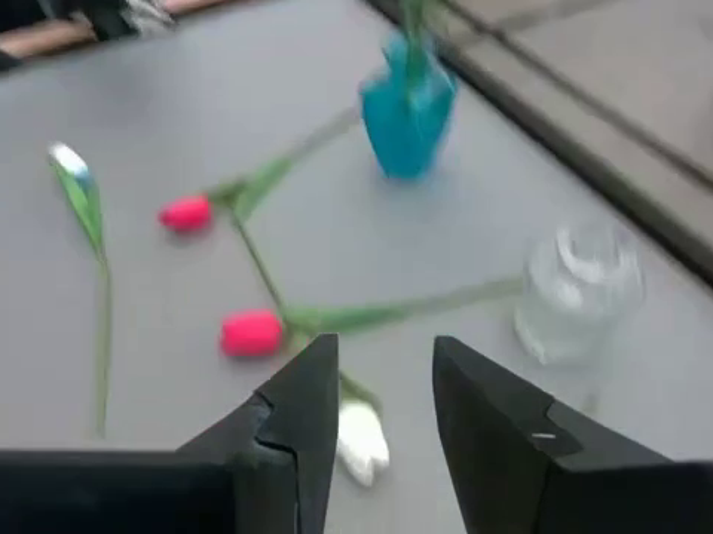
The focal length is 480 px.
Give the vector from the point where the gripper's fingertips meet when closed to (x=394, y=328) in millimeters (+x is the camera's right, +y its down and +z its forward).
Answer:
(22, 29, 269)

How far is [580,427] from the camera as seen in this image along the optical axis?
0.066 meters

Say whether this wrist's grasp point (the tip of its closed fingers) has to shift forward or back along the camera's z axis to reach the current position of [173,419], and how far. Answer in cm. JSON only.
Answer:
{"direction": "forward", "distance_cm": 23.4}

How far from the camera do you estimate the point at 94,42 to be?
715mm

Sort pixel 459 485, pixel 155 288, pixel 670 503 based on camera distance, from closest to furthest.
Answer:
1. pixel 670 503
2. pixel 459 485
3. pixel 155 288

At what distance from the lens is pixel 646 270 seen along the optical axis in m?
0.395

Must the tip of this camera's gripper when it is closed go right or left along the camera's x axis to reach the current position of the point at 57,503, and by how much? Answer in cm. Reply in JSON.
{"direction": "left", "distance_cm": 3.0}

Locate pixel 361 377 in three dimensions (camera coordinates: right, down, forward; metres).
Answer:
(0.003, 0.082, 0.354)

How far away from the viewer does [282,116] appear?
56.2 cm

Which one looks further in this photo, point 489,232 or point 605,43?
point 605,43

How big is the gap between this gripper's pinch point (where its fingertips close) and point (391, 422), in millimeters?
240

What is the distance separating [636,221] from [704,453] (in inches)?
7.67

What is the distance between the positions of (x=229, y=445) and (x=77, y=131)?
0.639 meters

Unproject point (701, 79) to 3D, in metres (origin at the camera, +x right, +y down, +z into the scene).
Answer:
(1.152, -0.627, 1.622)

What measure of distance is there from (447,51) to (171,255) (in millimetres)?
416

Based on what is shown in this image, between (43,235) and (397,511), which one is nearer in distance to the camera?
(397,511)

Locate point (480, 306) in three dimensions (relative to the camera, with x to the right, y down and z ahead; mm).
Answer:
(99, 32, 386)

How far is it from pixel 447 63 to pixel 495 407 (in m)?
0.596

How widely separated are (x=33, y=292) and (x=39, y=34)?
0.523 m

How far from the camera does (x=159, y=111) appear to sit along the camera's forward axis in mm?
587

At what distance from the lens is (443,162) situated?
494mm

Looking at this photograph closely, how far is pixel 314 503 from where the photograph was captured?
0.235 feet

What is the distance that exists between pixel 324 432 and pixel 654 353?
35.3 cm

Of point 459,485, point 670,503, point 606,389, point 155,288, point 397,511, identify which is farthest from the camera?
point 155,288

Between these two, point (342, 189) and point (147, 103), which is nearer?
point (342, 189)

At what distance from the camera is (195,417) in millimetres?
343

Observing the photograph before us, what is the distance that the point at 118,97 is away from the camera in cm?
61.5
